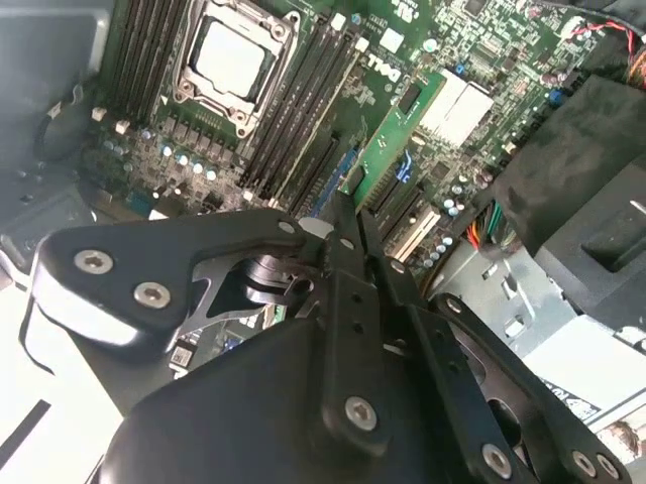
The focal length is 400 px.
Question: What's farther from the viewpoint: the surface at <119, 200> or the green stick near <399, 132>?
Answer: surface at <119, 200>

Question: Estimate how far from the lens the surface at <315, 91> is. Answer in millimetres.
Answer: 299

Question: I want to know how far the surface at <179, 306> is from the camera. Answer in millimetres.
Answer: 75

